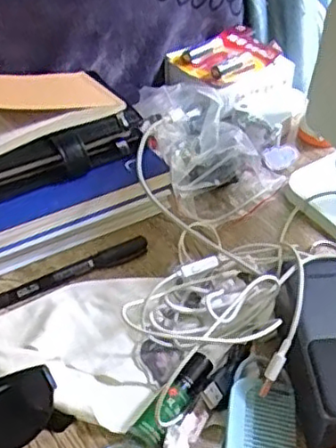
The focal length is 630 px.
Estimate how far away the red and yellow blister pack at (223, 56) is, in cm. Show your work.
Edges: (171, 84), (271, 42)
Actual size ≈ 11.7 cm
Apparent size = √((271 − 171)² + (84 − 42)²) = 108 px
Depth = focal length × actual size / apparent size = 630 × 11.7 / 108 = 68.2 cm
